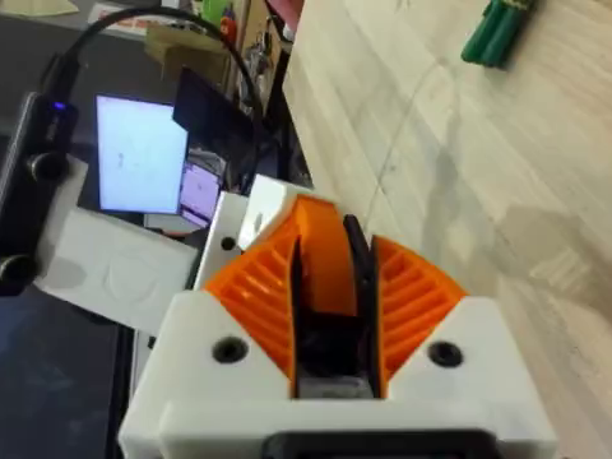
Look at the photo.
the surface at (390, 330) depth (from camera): 12.4 centimeters
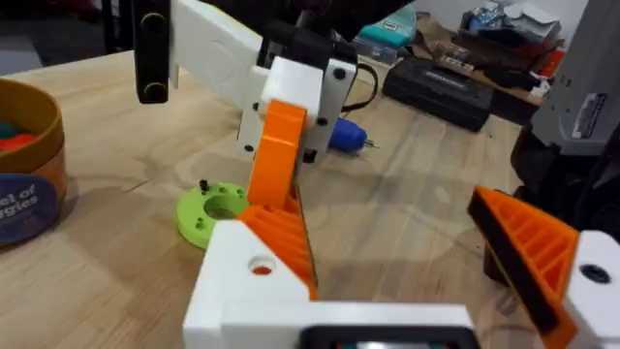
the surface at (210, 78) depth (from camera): 28.1 centimeters
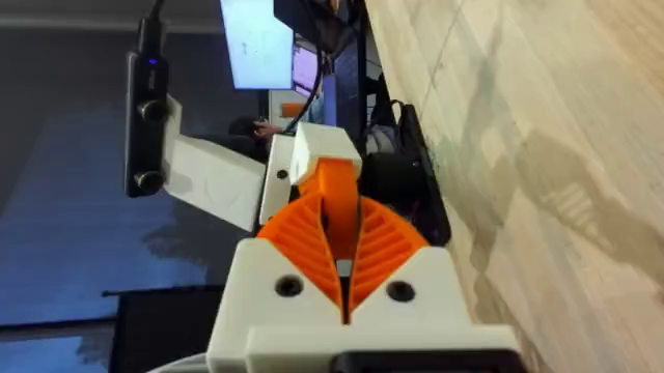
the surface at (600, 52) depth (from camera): 21.6 centimeters
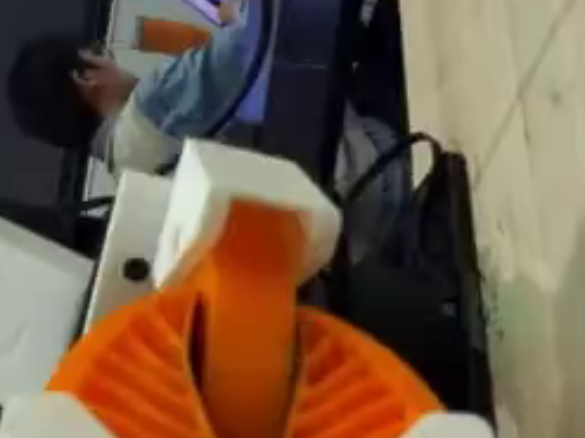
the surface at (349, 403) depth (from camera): 13.6 centimeters
